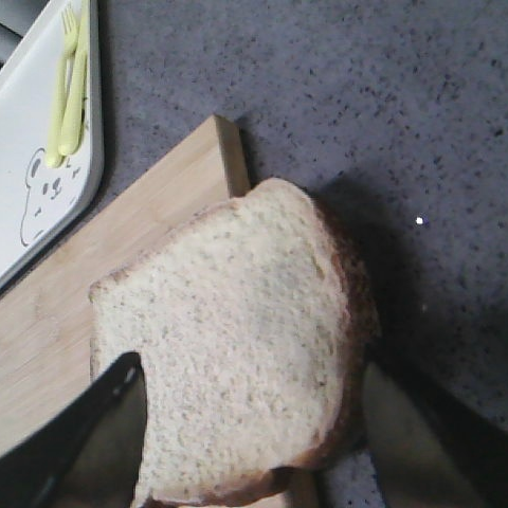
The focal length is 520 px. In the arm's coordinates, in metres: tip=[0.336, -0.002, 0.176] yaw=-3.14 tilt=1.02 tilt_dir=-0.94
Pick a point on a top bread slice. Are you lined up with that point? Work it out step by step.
Top bread slice: at (247, 316)
Where the gripper would land if lowered straight down: (360, 398)
Offset right in the image ≈ -0.041 m
Offset up in the image ≈ 0.030 m
Image right, in the arm's axes = (cos(yaw), sin(yaw)) = (cos(-3.14), sin(-3.14)) = (-1.000, -0.002)
Image up, in the arm's axes = (-sin(yaw), cos(yaw)) = (0.002, -1.000)
Move = offset right * image right + offset up * image up = -0.041 * (-1.000, -0.002) + 0.030 * (0.002, -1.000) = (0.041, -0.030) m
New position = tip + move = (0.336, -0.002) + (0.041, -0.030) = (0.377, -0.032) m
Length of the move = sqrt(0.041^2 + (-0.030)^2) = 0.051 m
Lined up (within 0.02 m)? 0.051 >= 0.02, so no
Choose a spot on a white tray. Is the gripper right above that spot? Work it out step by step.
White tray: at (12, 203)
Where the gripper would land if lowered straight down: (360, 398)
Offset right in the image ≈ -0.348 m
Offset up in the image ≈ 0.197 m
Image right, in the arm's axes = (cos(yaw), sin(yaw)) = (cos(-3.14), sin(-3.14)) = (-1.000, -0.002)
Image up, in the arm's axes = (-sin(yaw), cos(yaw)) = (0.002, -1.000)
Move = offset right * image right + offset up * image up = -0.348 * (-1.000, -0.002) + 0.197 * (0.002, -1.000) = (0.348, -0.196) m
New position = tip + move = (0.336, -0.002) + (0.348, -0.196) = (0.684, -0.198) m
Length of the move = sqrt(0.348^2 + (-0.196)^2) = 0.399 m
Lined up (within 0.02 m)? 0.399 >= 0.02, so no
